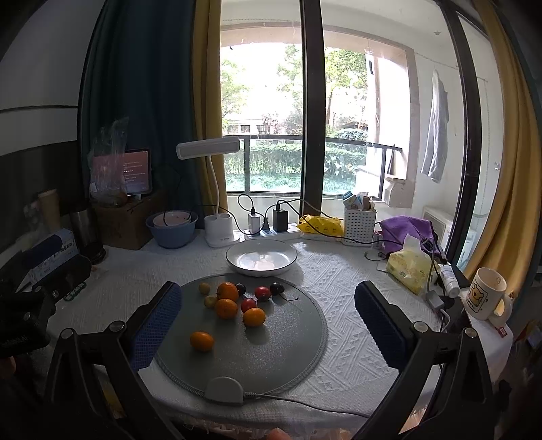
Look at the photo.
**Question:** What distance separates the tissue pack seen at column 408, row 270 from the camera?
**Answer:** Its depth is about 15.1in.

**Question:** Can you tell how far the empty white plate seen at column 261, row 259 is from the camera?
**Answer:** 21.2in from the camera.

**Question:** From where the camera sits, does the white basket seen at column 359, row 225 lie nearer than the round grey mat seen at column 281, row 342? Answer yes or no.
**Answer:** No

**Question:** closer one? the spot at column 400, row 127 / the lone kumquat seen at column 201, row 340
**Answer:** That's the lone kumquat seen at column 201, row 340.

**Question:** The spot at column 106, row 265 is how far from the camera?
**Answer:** I'd estimate 17.5in.

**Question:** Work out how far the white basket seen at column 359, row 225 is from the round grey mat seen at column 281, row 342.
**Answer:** roughly 16.6in

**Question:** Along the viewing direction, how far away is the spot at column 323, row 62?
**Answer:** 21.5in or so.

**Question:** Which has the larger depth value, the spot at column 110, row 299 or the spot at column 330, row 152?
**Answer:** The spot at column 330, row 152, I'd say.

